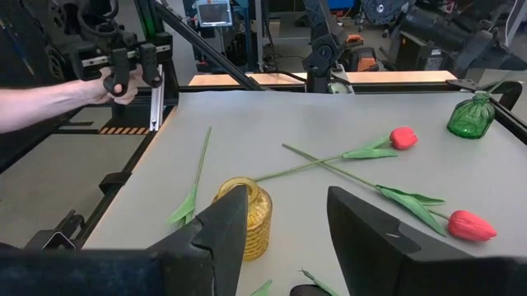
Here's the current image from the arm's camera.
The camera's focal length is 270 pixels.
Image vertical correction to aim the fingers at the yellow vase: Down.
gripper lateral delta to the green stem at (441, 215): Right 23 centimetres.
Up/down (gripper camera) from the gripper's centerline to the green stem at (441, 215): Down.
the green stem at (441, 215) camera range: 37 centimetres.
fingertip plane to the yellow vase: 16 centimetres.
